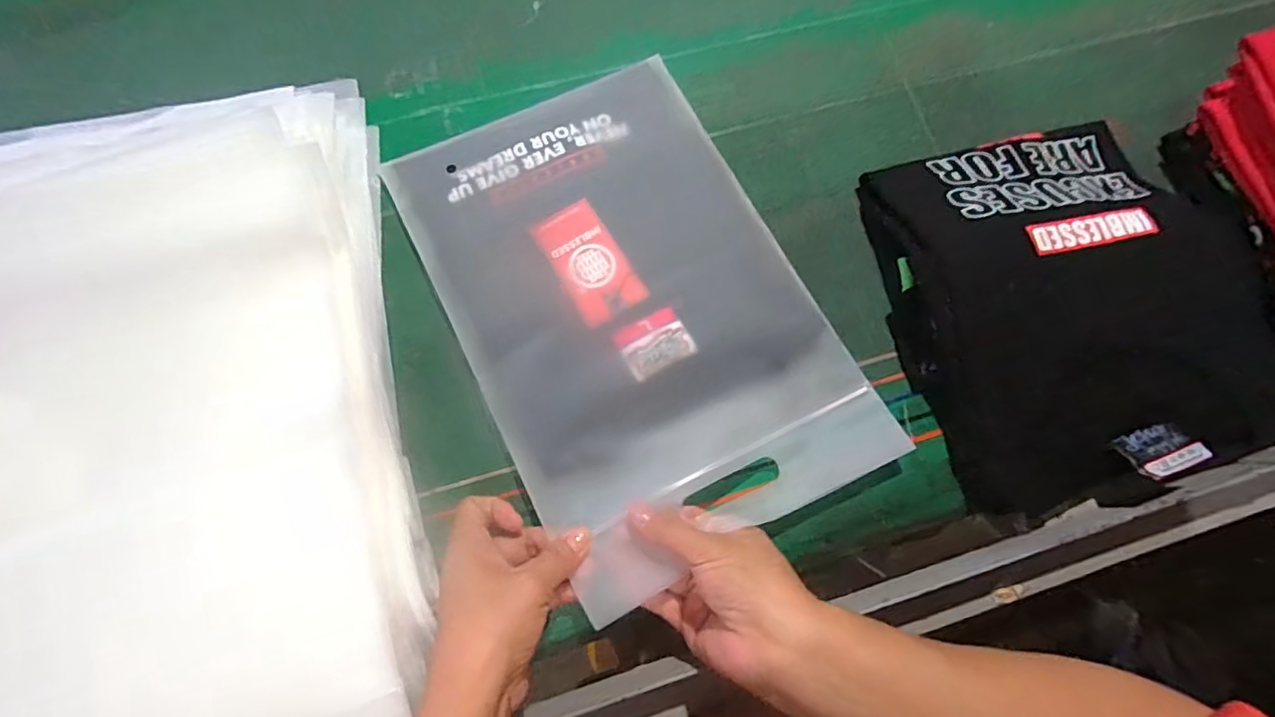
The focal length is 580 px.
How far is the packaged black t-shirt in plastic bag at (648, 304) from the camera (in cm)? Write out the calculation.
Endpoints: (517, 112), (757, 526)
True size ~ 34.7 cm
Size in the image = sqrt((757 - 517)**2 + (526 - 112)**2) = 479 px
Distance = focal length * true size / size in the image = 580 * 34.7 / 479 = 42.0 cm
